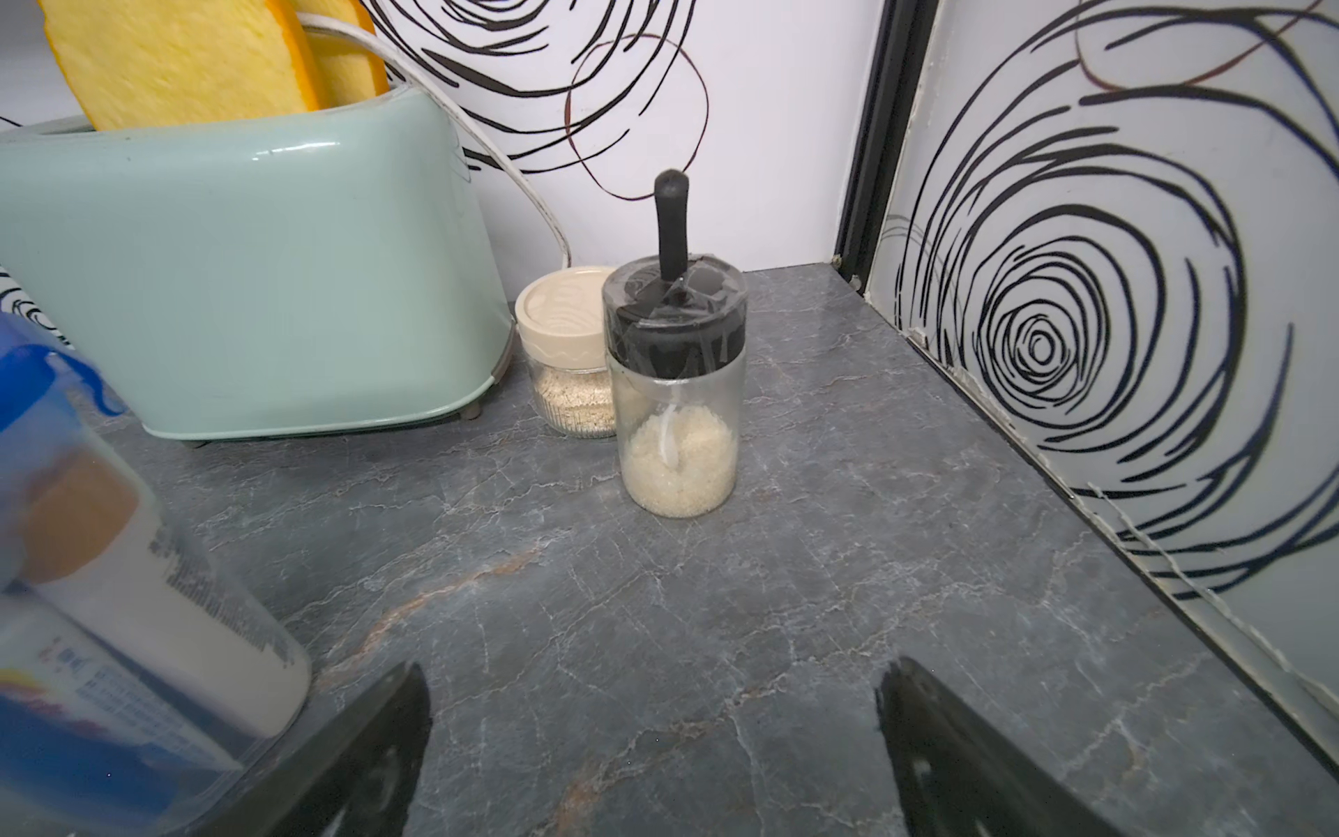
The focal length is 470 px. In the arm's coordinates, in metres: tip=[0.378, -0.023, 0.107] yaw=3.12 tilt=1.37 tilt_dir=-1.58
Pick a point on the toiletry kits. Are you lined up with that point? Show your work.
Toiletry kits: at (166, 601)
Where the gripper would land if lowered straight down: (675, 828)
Offset right in the picture ≈ -0.140 m
Offset up in the picture ≈ 0.028 m
Picture right, in the arm's axes = (cos(yaw), sin(yaw)) = (cos(3.12), sin(3.12)) = (-1.000, 0.022)
Picture up, in the arm's axes = (-sin(yaw), cos(yaw)) = (-0.022, -1.000)
Move = offset right · picture right + offset up · picture up = -0.140 · (-1.000, 0.022) + 0.028 · (-0.022, -1.000) = (0.139, -0.031) m
New position = tip + move = (0.378, -0.023) + (0.139, -0.031) = (0.517, -0.054) m
Length of the move = √(0.139² + (-0.031)²) = 0.142 m
Lined up (within 0.02 m)? 0.142 ≥ 0.02, so no
